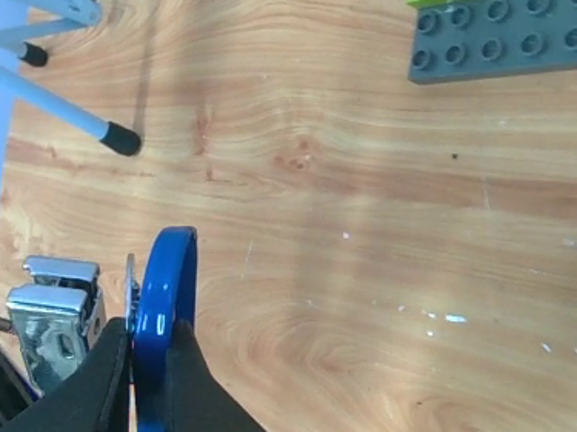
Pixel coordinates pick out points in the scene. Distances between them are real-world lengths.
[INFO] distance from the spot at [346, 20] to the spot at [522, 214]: 0.14m
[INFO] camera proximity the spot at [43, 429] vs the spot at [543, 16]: The spot at [43, 429]
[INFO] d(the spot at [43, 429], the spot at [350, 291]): 0.26m
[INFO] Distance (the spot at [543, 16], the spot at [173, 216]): 0.25m
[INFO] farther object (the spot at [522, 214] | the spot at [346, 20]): The spot at [346, 20]
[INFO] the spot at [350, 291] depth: 0.33m
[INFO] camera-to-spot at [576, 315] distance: 0.26m
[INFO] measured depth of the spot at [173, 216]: 0.44m
